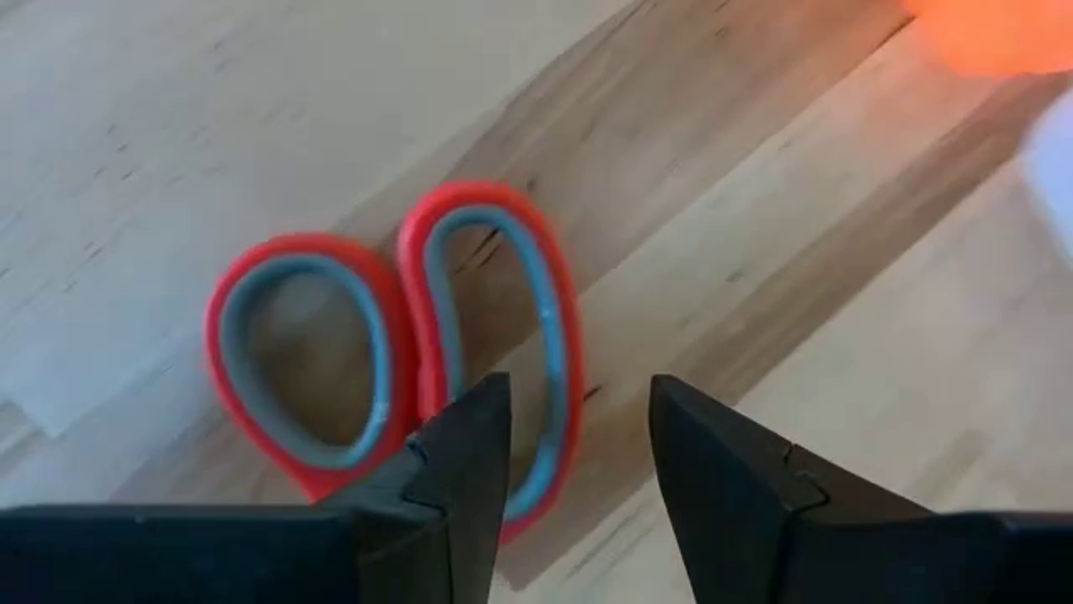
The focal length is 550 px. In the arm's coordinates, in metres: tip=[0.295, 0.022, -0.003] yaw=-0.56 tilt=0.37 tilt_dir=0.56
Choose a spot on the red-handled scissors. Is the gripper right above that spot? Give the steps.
Red-handled scissors: at (403, 343)
Spot straight below the gripper: (579, 393)
Error right in the image ~ -0.037 m
Error up in the image ~ 0.012 m
Image right, in the arm's axes = (cos(yaw), sin(yaw)) = (cos(-0.56), sin(-0.56)) = (0.847, -0.531)
Image up, in the arm's axes = (-sin(yaw), cos(yaw)) = (0.531, 0.847)
Move = error right * image right + error up * image up = -0.037 * (0.847, -0.531) + 0.012 * (0.531, 0.847) = (-0.025, 0.030) m
Target = tip + move = (0.295, 0.022) + (-0.025, 0.030) = (0.270, 0.052) m
Distance to move = sqrt((-0.025)**2 + 0.030**2) = 0.039 m
Lined up (within 0.02 m)? 0.039 >= 0.02, so no
